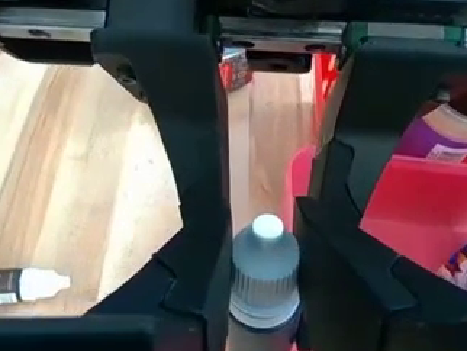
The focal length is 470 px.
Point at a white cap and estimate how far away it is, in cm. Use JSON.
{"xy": [44, 282], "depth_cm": 26.8}
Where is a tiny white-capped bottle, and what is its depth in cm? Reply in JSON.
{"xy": [5, 285], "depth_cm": 26.1}
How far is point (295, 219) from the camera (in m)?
0.101
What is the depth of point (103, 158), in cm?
33.9
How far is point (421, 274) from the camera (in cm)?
6.9
